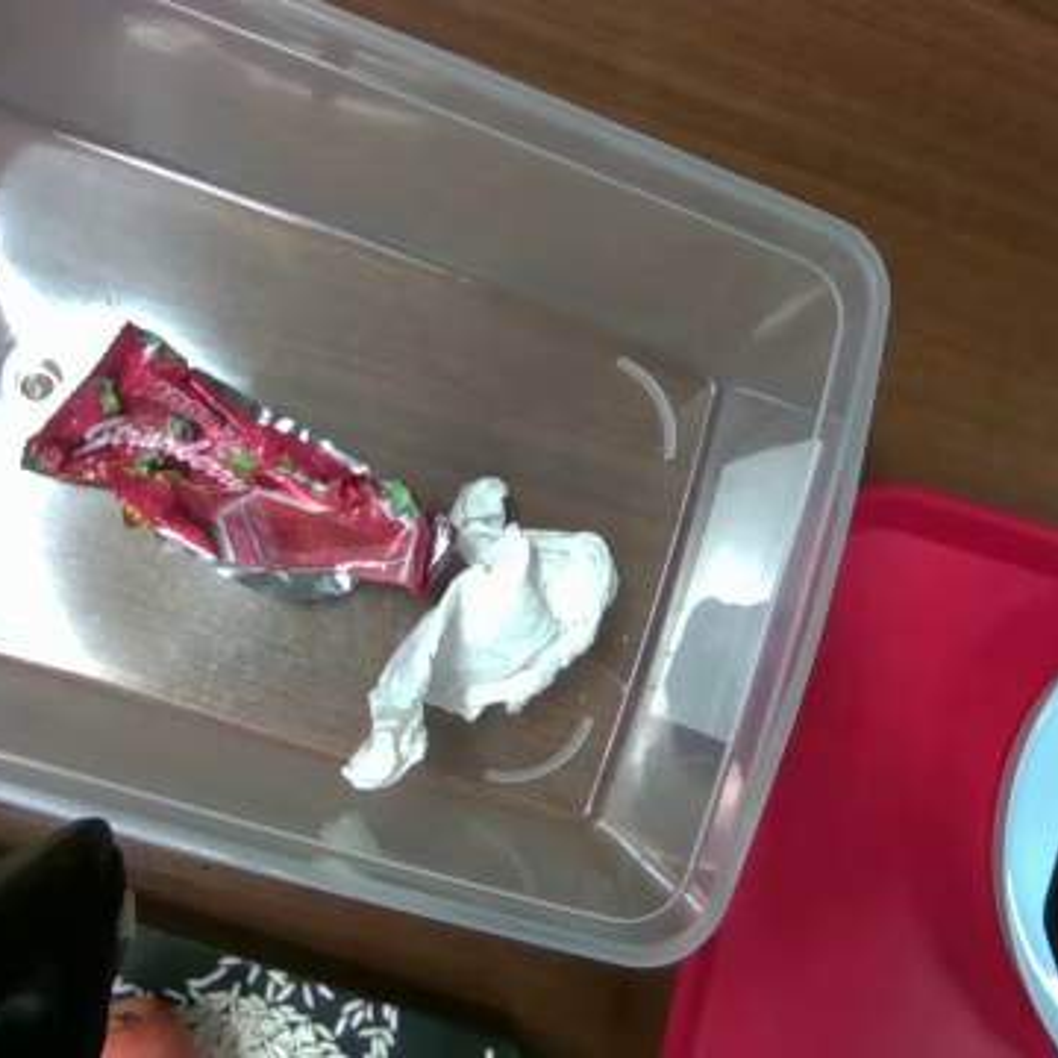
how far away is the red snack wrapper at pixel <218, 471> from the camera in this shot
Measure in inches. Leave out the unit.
11.0
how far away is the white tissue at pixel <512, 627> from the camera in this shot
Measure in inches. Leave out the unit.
10.9
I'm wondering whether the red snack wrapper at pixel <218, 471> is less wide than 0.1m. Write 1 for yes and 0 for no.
1
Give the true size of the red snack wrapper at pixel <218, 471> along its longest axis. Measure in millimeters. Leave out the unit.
113
